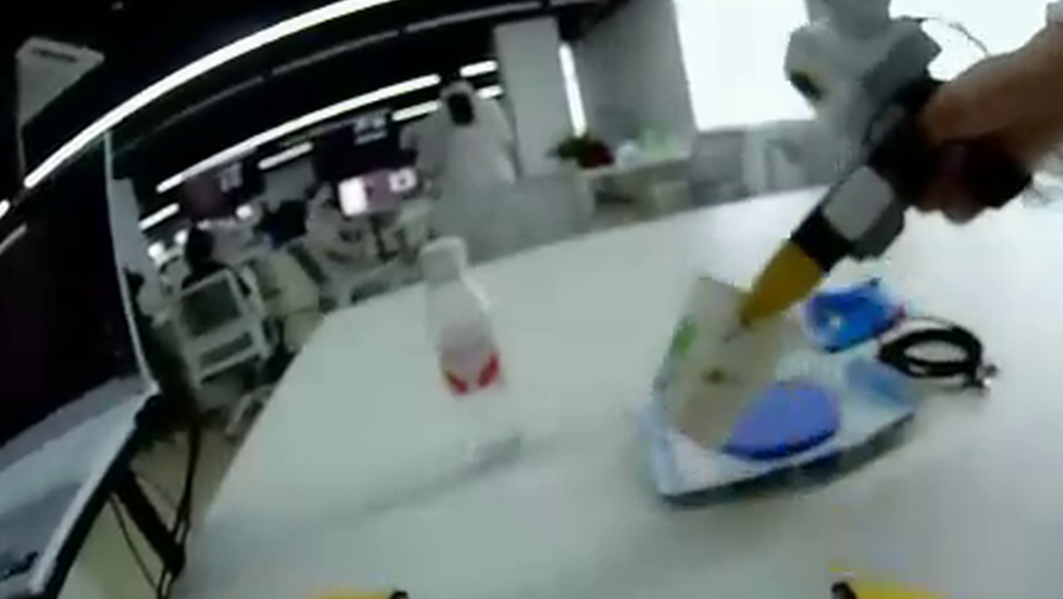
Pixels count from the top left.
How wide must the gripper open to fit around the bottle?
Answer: 45 mm
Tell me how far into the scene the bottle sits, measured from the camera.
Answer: 370 mm
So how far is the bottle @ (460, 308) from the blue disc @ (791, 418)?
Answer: 257 mm
